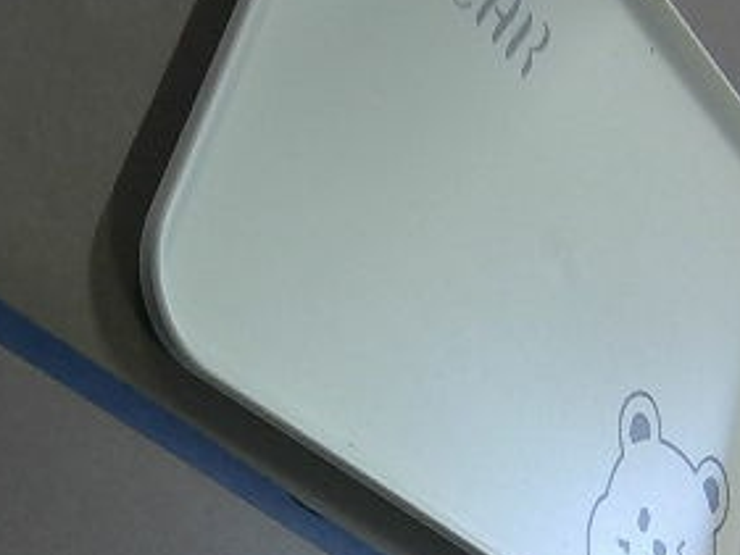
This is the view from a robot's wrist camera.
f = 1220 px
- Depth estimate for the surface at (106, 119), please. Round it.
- 32 centimetres
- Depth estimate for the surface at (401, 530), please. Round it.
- 40 centimetres
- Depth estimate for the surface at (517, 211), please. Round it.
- 47 centimetres
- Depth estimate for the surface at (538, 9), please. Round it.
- 49 centimetres
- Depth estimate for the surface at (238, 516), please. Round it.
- 35 centimetres
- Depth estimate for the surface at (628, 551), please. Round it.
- 51 centimetres
